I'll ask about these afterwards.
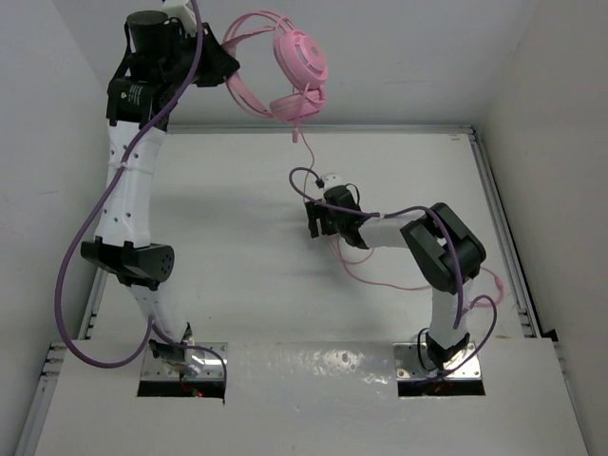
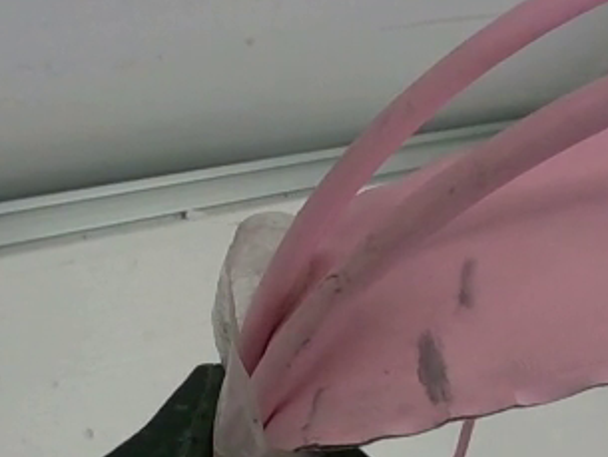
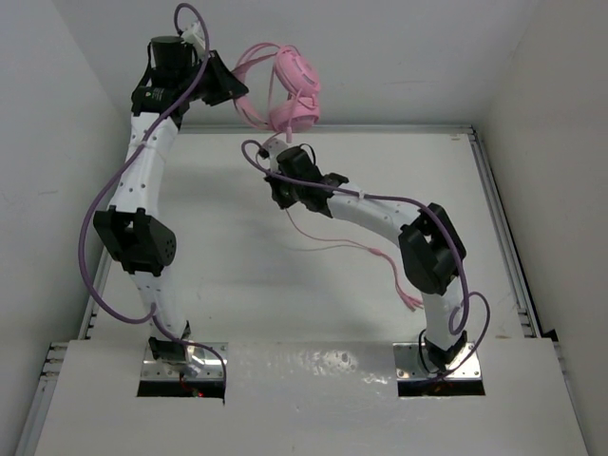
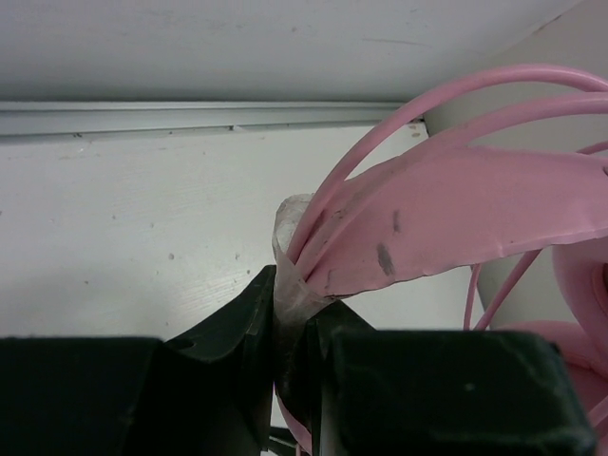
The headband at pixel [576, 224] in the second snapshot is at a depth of 3.8 in.
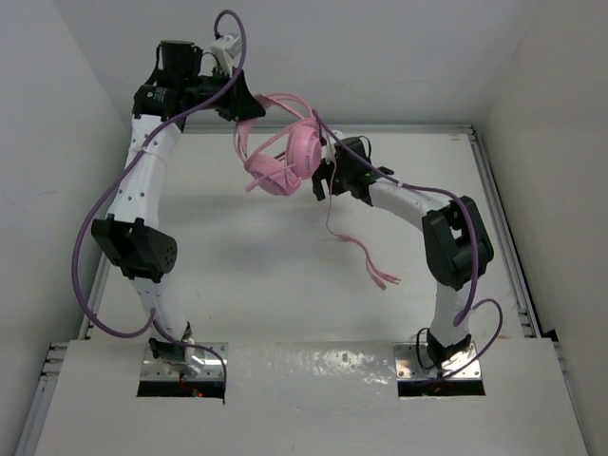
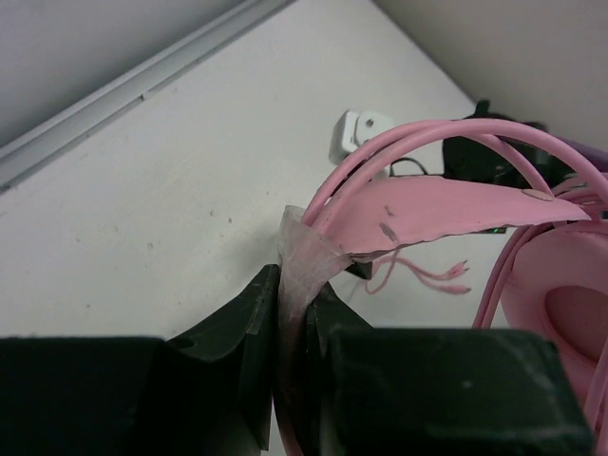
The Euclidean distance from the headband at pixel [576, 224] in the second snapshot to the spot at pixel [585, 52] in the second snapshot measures 34.8 in.
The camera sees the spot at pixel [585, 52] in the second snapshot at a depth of 35.9 in.
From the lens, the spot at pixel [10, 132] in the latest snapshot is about 19.1 in away.
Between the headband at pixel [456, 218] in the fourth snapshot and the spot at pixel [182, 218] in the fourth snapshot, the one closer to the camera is the headband at pixel [456, 218] in the fourth snapshot.
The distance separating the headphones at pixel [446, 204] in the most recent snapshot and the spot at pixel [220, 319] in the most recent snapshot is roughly 2.8 in.
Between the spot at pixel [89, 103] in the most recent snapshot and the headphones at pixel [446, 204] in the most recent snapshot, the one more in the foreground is the headphones at pixel [446, 204] in the most recent snapshot.
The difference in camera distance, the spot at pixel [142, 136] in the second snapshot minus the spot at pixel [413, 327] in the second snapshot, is 23.9 in.
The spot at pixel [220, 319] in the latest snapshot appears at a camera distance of 3.5 in.
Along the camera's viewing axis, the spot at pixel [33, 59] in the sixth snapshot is 17.1 in out.
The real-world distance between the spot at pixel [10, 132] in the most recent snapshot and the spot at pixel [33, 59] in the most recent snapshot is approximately 4.4 in.
